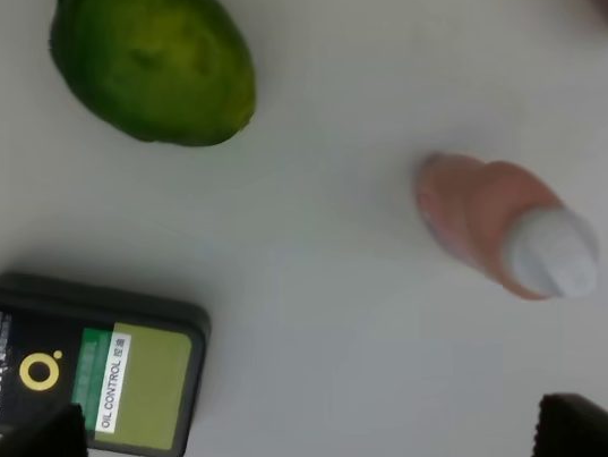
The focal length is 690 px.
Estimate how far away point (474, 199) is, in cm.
24.6
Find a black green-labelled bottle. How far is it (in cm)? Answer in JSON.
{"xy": [82, 365], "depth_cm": 30.1}
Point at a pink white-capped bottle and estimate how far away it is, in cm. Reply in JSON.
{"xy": [501, 231], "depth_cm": 22.9}
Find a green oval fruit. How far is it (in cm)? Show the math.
Pixel: (152, 57)
Edge pixels: (53, 61), (253, 61)
Apparent span = 253 - 53 = 200 px
True span ~ 7.9 cm
Distance from the camera = focal length * true span / apparent span = 690 * 7.9 / 200 = 27.3 cm
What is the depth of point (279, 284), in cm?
33.4
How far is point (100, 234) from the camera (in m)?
0.327
